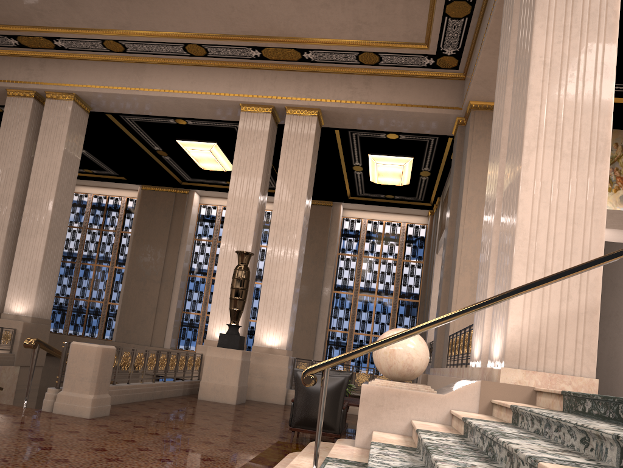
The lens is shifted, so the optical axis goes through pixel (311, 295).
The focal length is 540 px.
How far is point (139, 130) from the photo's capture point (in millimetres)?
14604

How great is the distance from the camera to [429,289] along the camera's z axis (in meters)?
16.3

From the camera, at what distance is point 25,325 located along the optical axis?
38.4 ft

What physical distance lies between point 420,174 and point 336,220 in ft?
13.0

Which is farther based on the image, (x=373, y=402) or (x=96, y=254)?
(x=96, y=254)

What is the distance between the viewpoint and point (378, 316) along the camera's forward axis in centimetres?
1827

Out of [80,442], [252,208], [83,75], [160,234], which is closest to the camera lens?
[80,442]

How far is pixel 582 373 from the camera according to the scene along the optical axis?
424cm

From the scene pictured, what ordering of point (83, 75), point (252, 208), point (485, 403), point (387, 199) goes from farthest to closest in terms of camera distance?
point (387, 199), point (83, 75), point (252, 208), point (485, 403)

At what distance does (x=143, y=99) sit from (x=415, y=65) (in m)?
6.16

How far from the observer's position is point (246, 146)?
38.7 feet

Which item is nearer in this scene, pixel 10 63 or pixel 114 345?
pixel 10 63

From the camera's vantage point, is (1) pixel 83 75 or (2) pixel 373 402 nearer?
(2) pixel 373 402

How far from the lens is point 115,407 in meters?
7.04

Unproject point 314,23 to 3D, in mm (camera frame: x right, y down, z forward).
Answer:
(64, -5217, 10292)

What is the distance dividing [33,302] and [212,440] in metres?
8.34

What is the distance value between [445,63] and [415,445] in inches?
369

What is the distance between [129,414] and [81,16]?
29.0 feet

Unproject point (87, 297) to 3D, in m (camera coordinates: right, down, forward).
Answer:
(-8.23, 0.05, 19.73)

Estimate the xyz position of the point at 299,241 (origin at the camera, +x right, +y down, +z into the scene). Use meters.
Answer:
(-0.26, -1.14, 11.36)

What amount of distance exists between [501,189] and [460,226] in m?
4.78

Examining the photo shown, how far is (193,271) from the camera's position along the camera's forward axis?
19343 mm

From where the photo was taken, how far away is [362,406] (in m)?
4.40
